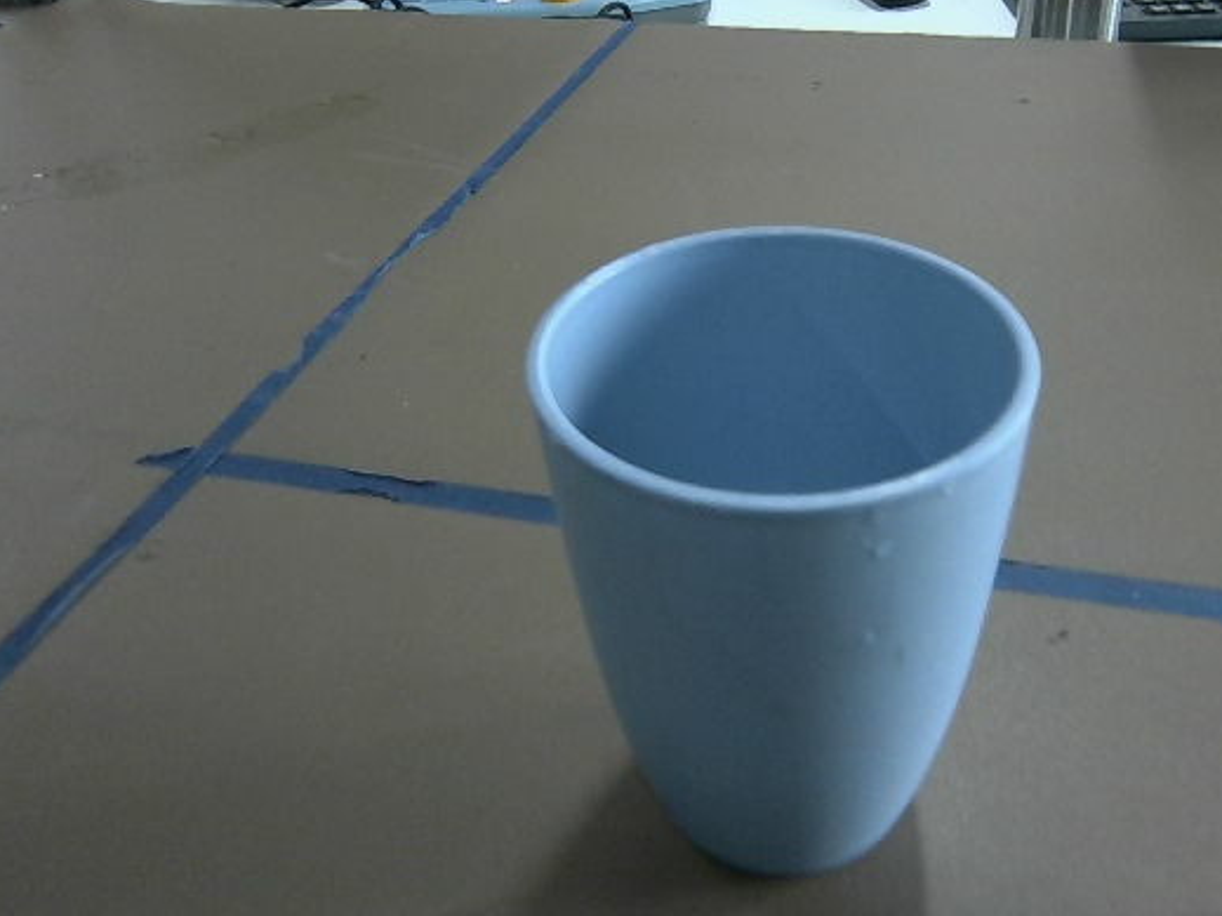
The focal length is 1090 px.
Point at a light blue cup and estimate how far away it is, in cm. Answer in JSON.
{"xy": [785, 415], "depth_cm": 21.0}
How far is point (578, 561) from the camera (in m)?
0.171
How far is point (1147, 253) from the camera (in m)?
0.400
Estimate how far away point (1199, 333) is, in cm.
35.7
